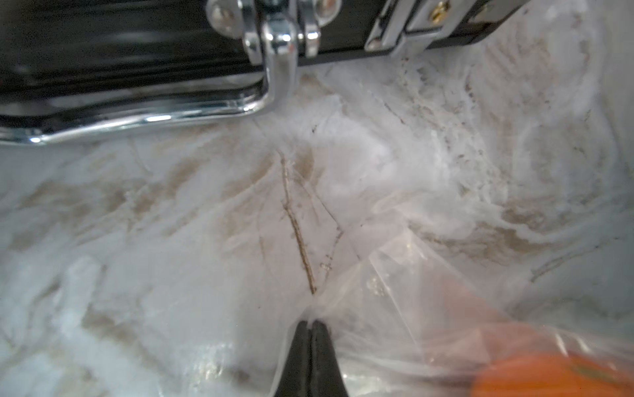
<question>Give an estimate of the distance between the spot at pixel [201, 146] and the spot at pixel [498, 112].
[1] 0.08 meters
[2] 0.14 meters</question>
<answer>2</answer>
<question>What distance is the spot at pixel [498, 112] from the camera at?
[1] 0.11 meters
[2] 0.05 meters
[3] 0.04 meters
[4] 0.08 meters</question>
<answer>1</answer>
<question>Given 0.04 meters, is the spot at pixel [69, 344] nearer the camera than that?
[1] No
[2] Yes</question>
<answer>1</answer>
